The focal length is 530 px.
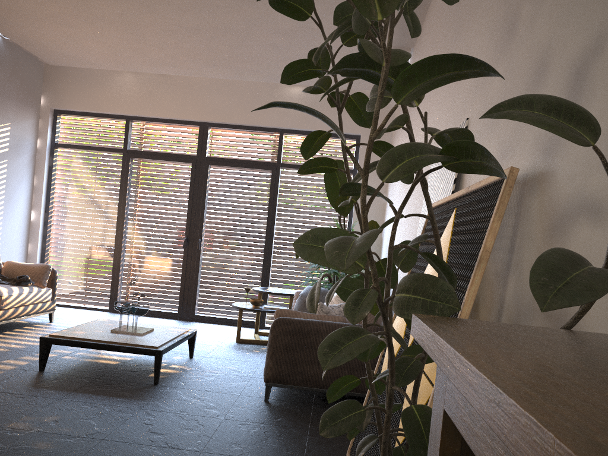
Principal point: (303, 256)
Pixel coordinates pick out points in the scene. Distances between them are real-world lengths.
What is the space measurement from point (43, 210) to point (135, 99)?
2.14 metres

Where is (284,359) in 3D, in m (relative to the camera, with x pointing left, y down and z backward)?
(0.16, 0.81, -4.13)

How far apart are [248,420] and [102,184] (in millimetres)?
5374

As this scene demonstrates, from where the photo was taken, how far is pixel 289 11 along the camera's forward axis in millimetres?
1968

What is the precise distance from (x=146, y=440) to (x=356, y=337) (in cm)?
250

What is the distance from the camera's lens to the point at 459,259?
206cm

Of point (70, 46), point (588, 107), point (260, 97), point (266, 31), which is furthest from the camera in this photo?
point (260, 97)

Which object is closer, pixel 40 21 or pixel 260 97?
pixel 40 21

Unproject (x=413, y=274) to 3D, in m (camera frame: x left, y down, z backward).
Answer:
(-0.22, 0.03, -1.06)

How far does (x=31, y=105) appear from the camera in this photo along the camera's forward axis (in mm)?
7471

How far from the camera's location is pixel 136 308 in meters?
4.92

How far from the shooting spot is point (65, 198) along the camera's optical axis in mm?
7879

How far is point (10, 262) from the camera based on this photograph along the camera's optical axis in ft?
21.1

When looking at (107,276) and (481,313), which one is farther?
(107,276)

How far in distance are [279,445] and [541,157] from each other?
2.42m

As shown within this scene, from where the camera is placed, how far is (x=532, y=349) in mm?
677

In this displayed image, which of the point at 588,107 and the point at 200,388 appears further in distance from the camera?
the point at 200,388

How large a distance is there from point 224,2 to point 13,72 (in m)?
3.83

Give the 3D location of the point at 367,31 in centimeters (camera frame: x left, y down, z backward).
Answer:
(-17, -59, -138)

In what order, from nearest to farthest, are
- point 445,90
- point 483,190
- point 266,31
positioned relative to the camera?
point 483,190 < point 445,90 < point 266,31

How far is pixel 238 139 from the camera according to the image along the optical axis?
7702 mm

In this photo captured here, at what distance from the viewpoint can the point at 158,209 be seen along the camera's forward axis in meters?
7.79

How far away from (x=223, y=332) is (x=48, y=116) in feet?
13.5
